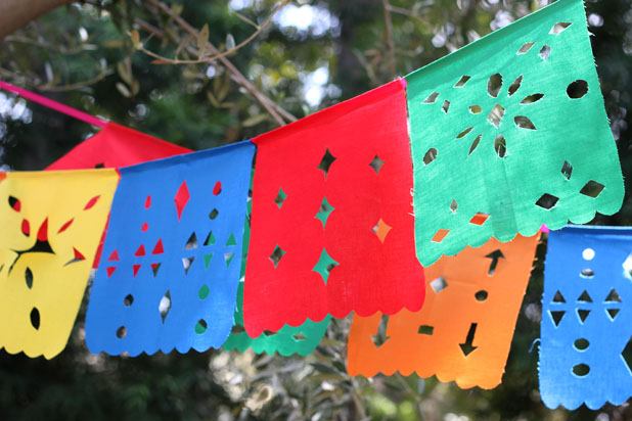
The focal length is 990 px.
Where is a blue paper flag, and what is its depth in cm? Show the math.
Location: (172, 253)
Opposite edges: (131, 354), (221, 147)
Size in the image = √((221 - 131)² + (354 - 147)²) = 226 px
True size ≈ 25.5 cm
Depth = focal length × true size / size in the image = 990 × 25.5 / 226 = 111.7 cm
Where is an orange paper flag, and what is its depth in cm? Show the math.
Location: (452, 319)
Opposite edges: (350, 374), (538, 237)
Size in the image = √((538 - 350)² + (374 - 237)²) = 233 px
True size ≈ 27.7 cm
Depth = focal length × true size / size in the image = 990 × 27.7 / 233 = 117.7 cm
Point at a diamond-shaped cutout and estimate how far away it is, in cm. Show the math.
Location: (182, 198)
Opposite edges: (178, 220), (185, 181)
Size in the image = √((185 - 178)² + (220 - 181)²) = 40 px
True size ≈ 4.6 cm
Depth = focal length × true size / size in the image = 990 × 4.6 / 40 = 113.8 cm
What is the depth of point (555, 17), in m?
0.920
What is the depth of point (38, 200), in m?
1.200
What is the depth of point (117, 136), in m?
1.366
